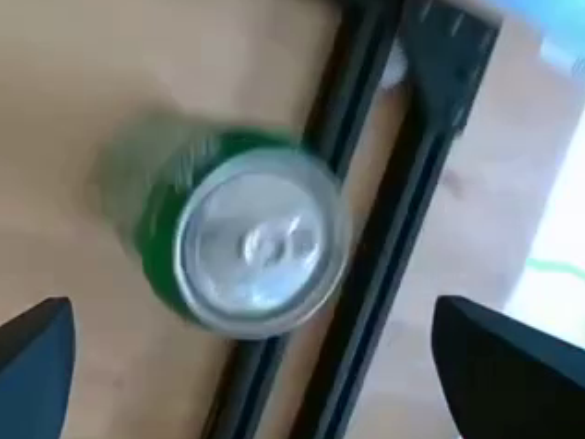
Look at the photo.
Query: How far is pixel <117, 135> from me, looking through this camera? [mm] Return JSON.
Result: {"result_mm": 268}
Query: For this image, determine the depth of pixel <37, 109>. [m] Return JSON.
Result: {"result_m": 0.250}
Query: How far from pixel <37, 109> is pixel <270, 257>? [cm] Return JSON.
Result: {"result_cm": 14.1}
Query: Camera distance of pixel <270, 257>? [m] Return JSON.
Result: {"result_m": 0.177}
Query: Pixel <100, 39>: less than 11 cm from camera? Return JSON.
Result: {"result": false}
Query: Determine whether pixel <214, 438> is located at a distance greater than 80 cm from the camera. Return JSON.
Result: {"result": false}
